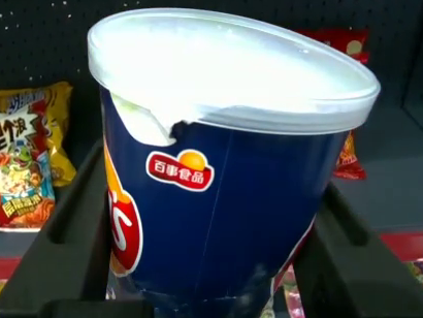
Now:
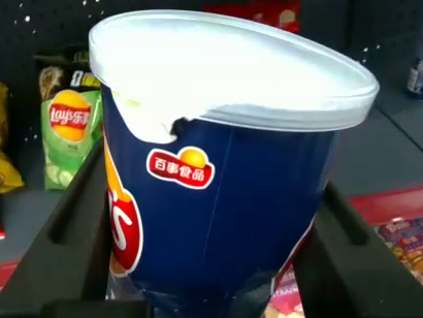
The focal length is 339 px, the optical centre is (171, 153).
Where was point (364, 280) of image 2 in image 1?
on the gripper
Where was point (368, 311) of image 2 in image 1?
on the gripper
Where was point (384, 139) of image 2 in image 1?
out of view
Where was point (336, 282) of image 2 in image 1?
on the gripper
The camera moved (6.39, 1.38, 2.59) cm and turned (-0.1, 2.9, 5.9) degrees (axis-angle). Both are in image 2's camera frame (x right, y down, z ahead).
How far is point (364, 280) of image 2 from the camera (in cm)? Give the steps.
Same point in image 1: it moves with the camera, so can't triangulate
Estimated depth ≈ 8.0 cm
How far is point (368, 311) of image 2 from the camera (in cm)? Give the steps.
Same point in image 1: it moves with the camera, so can't triangulate
Estimated depth ≈ 7.3 cm
